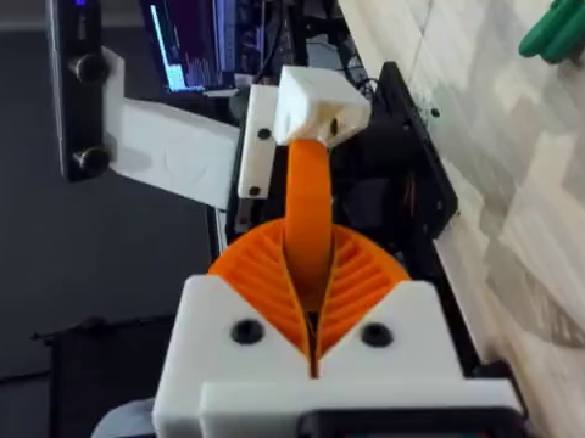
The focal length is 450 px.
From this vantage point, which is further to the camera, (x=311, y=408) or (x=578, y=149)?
(x=578, y=149)

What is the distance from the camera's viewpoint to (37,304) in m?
1.970

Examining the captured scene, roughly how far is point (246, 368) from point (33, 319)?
2161 mm

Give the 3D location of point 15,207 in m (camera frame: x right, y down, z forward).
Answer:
(-1.321, -0.056, 2.148)

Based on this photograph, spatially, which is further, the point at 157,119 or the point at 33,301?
the point at 33,301

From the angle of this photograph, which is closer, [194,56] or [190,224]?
[194,56]

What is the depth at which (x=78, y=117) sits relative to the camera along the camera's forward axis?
303 mm

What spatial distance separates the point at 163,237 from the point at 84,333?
595 millimetres

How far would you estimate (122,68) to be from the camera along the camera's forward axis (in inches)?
11.78

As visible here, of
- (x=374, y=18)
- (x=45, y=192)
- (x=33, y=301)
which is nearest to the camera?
(x=374, y=18)

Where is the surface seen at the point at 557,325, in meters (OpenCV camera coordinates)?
(0.177, 0.071, 0.294)

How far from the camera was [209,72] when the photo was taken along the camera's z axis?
2.088 m

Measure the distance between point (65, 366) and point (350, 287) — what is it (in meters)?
1.834

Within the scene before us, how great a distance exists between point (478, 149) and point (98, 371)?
5.613ft

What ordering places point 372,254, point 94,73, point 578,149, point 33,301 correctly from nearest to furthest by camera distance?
1. point 372,254
2. point 578,149
3. point 94,73
4. point 33,301

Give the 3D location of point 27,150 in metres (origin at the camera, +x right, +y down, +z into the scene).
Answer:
(-1.343, -0.351, 2.279)

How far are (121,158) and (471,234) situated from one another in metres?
0.289

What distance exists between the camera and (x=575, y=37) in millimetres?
237

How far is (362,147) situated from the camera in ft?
1.408

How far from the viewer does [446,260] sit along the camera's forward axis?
1.424 ft

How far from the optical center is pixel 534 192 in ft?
0.986

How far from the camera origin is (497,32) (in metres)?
0.318

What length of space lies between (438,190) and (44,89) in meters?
2.603
